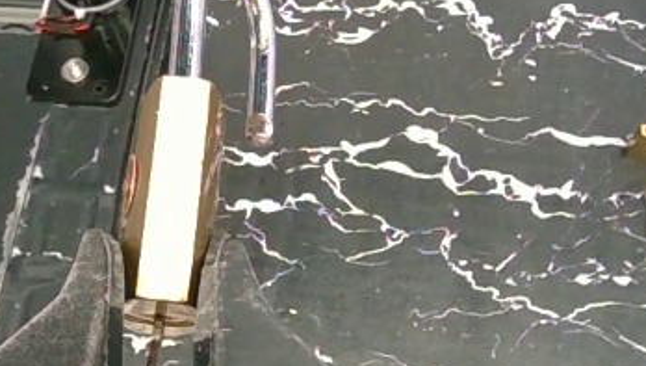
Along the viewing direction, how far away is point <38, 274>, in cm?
Estimated at 50.3 centimeters.
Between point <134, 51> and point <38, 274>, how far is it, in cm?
Roughly 17.4 centimeters.
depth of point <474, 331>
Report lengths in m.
The camera is 0.489 meters from point <474, 331>.
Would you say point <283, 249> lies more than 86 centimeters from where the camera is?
Nope
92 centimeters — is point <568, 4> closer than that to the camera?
Yep
